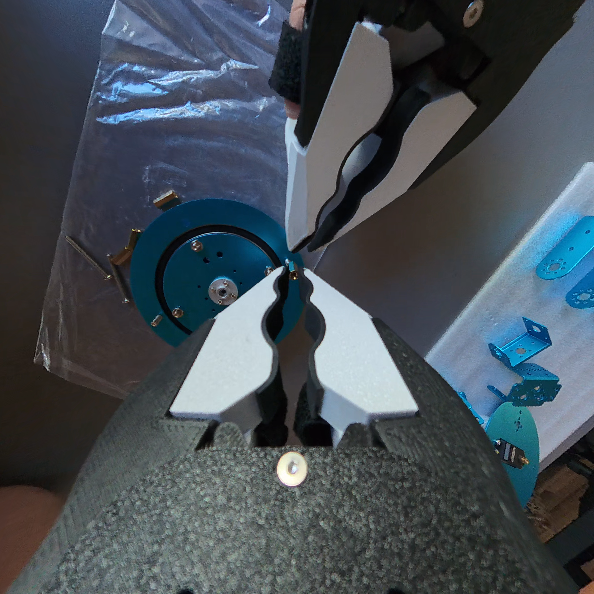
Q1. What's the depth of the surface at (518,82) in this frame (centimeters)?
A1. 10.1 centimeters

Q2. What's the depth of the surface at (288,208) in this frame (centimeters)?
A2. 13.4 centimeters

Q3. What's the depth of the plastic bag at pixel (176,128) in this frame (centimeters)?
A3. 16.1 centimeters

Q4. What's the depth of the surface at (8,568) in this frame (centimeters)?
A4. 20.2 centimeters

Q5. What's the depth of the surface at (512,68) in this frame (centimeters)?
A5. 9.6 centimeters

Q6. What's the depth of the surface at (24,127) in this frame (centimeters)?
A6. 15.0 centimeters

